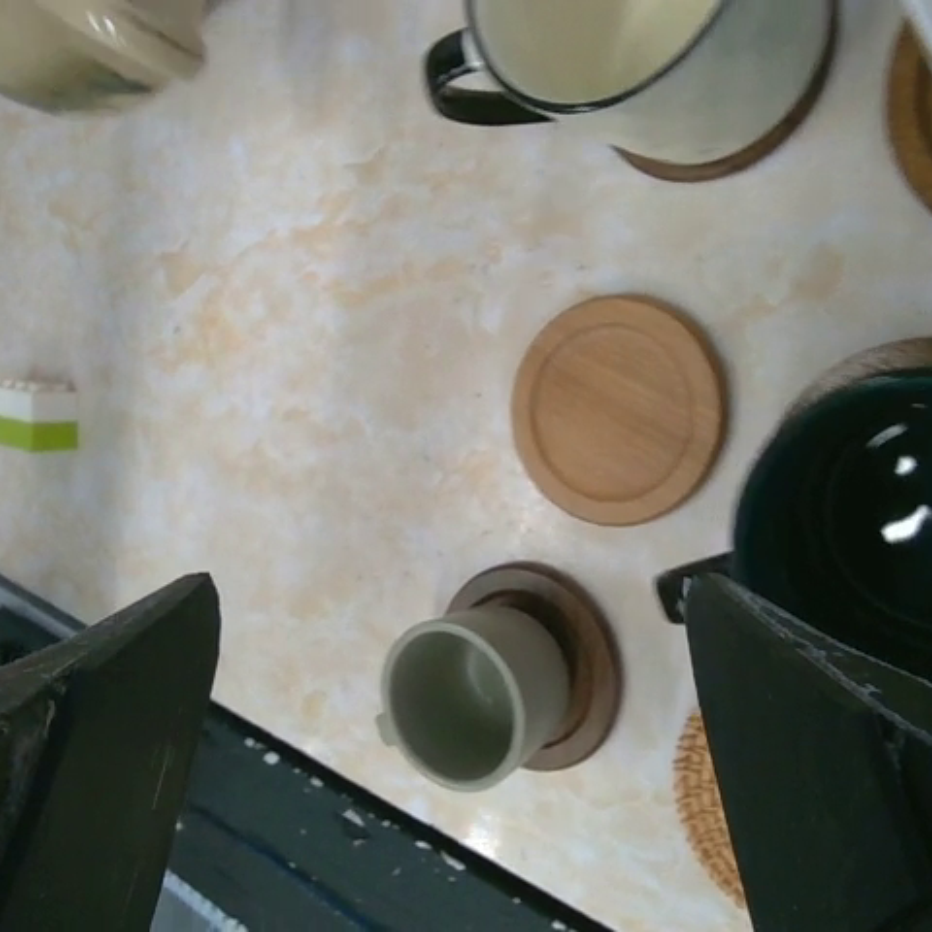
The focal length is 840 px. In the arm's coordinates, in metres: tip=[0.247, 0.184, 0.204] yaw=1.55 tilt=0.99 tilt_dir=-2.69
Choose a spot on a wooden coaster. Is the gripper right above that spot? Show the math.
Wooden coaster: pixel (620, 393)
Where the gripper would land: (757, 515)
Offset right in the picture ≈ -0.052 m
Offset up in the picture ≈ 0.046 m
Picture right, in the arm's axes = (cos(yaw), sin(yaw)) = (cos(1.55), sin(1.55)) = (0.021, 1.000)
Picture up, in the arm's axes = (-sin(yaw), cos(yaw)) = (-1.000, 0.021)
Move = offset right × picture right + offset up × picture up = -0.052 × (0.021, 1.000) + 0.046 × (-1.000, 0.021) = (-0.047, -0.051) m
Target = tip + move = (0.247, 0.184) + (-0.047, -0.051) = (0.200, 0.133) m
Length of the move = √((-0.047)² + (-0.051)²) = 0.069 m
Lined up (within 0.02 m)? 0.069 ≥ 0.02, so no
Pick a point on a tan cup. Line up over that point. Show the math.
Tan cup: pixel (76, 57)
Where the gripper would land: (757, 515)
Offset right in the picture ≈ -0.204 m
Offset up in the picture ≈ 0.165 m
Picture right, in the arm's axes = (cos(yaw), sin(yaw)) = (cos(1.55), sin(1.55)) = (0.021, 1.000)
Picture up, in the arm's axes = (-sin(yaw), cos(yaw)) = (-1.000, 0.021)
Move = offset right × picture right + offset up × picture up = -0.204 × (0.021, 1.000) + 0.165 × (-1.000, 0.021) = (-0.169, -0.201) m
Target = tip + move = (0.247, 0.184) + (-0.169, -0.201) = (0.078, -0.017) m
Length of the move = √((-0.169)² + (-0.201)²) = 0.263 m
Lined up before the move (within 0.02 m)? 0.263 ≥ 0.02, so no
